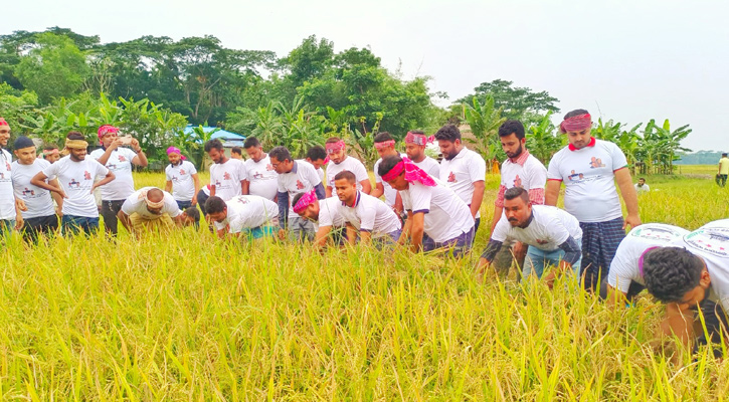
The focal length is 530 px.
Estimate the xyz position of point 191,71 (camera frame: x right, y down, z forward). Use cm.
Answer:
(-1264, -945, 3850)

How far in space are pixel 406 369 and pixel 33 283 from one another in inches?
87.4

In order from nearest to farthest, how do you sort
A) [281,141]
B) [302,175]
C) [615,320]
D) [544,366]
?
[544,366]
[615,320]
[302,175]
[281,141]

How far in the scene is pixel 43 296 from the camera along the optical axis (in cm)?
280

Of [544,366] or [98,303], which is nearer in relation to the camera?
[544,366]

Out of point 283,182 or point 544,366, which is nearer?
point 544,366

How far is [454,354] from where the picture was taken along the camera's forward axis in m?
2.05

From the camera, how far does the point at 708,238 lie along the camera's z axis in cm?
245

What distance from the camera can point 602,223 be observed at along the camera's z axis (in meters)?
3.71

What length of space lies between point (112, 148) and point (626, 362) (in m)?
5.32

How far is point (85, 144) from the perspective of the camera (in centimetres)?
505

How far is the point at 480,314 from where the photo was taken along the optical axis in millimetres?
2441

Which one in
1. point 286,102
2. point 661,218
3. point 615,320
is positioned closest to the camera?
point 615,320

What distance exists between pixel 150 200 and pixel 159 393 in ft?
11.0

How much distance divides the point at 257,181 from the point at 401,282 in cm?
363

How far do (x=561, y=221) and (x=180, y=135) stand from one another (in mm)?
17294

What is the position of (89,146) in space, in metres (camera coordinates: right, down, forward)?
(-8.11, -1.62, 15.55)

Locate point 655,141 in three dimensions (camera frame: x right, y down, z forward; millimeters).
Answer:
(10261, -2113, 18594)

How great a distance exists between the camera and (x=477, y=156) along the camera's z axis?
4.47m

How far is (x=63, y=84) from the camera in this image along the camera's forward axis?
29.7 m

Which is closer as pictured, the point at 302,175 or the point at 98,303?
the point at 98,303

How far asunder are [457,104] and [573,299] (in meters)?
30.5

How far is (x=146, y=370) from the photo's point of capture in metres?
1.90
